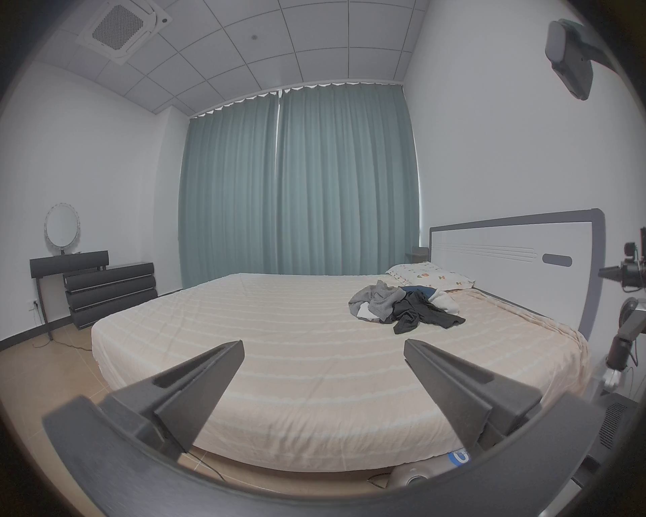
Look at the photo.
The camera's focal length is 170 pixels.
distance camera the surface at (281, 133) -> ~189.8 cm
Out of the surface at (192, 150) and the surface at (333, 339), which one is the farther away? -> the surface at (192, 150)
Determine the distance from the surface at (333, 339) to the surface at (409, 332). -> ~27.8 cm
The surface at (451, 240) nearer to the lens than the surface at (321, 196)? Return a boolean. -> true
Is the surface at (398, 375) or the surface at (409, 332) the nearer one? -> the surface at (398, 375)
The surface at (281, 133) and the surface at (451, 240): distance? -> ~223.1 cm
